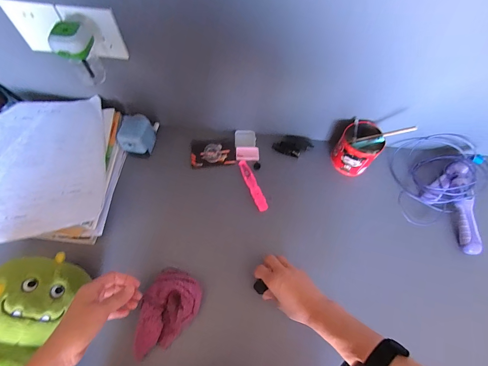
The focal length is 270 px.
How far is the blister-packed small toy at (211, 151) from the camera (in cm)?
61.8
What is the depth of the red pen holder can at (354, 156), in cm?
59.7
